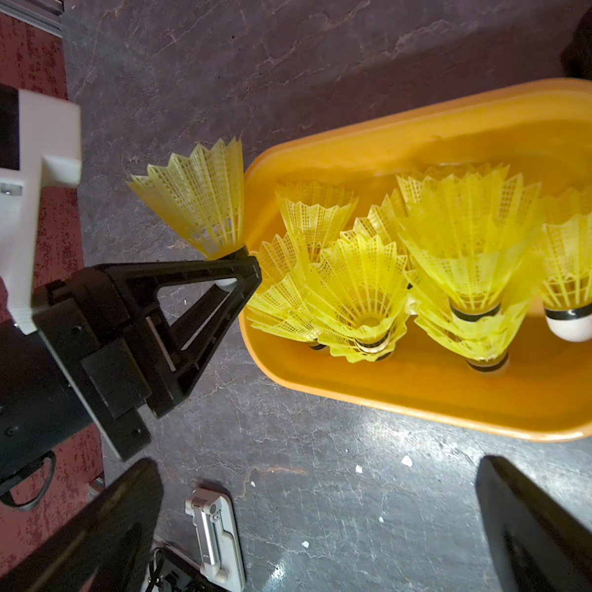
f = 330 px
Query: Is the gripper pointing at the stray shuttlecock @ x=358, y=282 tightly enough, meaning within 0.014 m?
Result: No.
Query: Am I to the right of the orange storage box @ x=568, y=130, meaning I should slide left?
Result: No.
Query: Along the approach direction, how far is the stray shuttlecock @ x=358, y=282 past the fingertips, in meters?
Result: 0.137 m.
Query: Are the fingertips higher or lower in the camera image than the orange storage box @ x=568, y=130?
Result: Lower.
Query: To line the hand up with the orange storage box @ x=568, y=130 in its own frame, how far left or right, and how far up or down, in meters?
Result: Right by 0.124 m, up by 0.080 m.
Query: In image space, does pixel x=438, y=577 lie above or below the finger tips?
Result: Below.
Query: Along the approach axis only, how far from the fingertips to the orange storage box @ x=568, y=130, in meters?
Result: 0.120 m.
